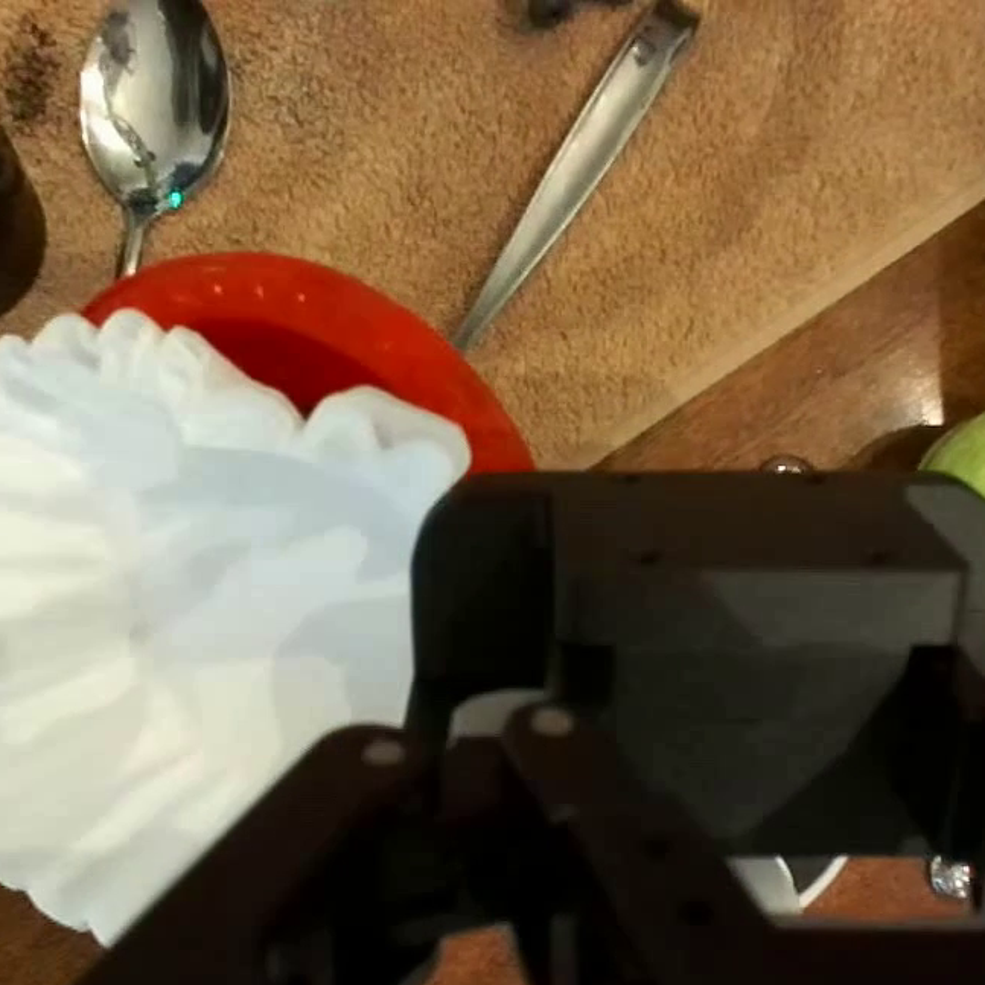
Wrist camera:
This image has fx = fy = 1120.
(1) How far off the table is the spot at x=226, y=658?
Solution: 10.5 cm
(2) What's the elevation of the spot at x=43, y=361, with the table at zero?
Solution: 10.6 cm
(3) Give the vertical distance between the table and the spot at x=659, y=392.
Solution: 0.0 cm
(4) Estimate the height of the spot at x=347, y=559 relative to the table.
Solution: 12.2 cm
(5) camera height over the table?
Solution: 34.6 cm
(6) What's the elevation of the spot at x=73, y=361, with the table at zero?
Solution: 10.9 cm
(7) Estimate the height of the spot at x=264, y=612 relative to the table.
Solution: 11.2 cm
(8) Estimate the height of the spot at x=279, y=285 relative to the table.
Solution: 10.6 cm
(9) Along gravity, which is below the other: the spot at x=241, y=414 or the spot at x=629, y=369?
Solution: The spot at x=629, y=369
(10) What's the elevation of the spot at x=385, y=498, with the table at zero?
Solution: 12.6 cm
